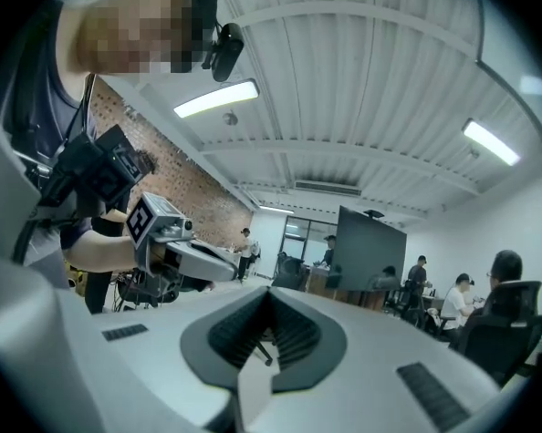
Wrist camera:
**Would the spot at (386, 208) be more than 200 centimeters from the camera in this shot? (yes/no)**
yes

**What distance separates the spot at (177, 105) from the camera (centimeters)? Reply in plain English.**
Seen from the camera, the spot at (177, 105) lies at a depth of 158.7 centimeters.

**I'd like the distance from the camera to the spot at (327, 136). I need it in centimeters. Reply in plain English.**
The camera is separated from the spot at (327, 136) by 185.3 centimeters.

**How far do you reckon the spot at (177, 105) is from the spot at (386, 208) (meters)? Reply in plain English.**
The real-world distance between the spot at (177, 105) and the spot at (386, 208) is approximately 5.187 meters.

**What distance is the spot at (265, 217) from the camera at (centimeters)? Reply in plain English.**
The spot at (265, 217) is at a depth of 469.0 centimeters.

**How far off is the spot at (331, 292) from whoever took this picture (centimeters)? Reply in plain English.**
Seen from the camera, the spot at (331, 292) lies at a depth of 157.3 centimeters.

